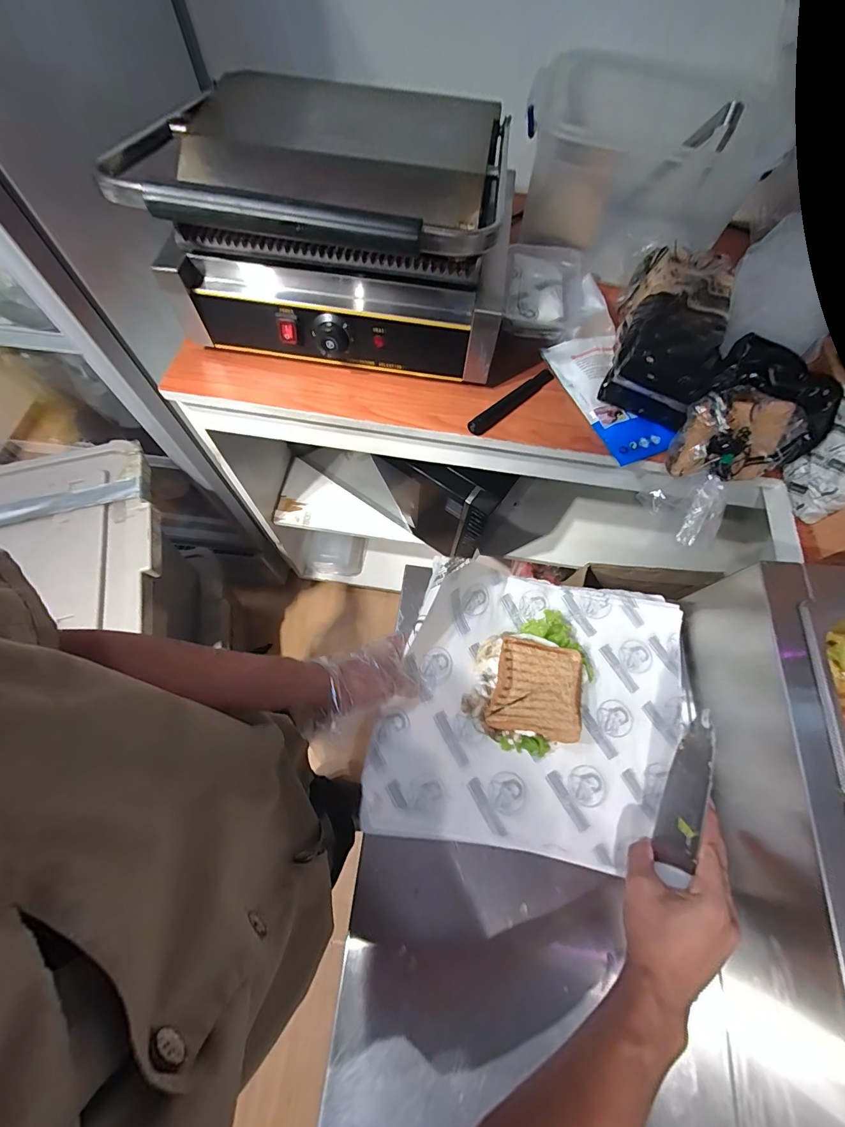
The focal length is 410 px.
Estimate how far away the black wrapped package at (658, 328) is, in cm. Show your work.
Opposite edges: (688, 251), (647, 421)
Actual size ≈ 24.1 cm
Apparent size = √((688 - 647)² + (421 - 251)²) = 175 px
Distance from the camera = focal length · actual size / apparent size = 410 · 24.1 / 175 = 56.5 cm
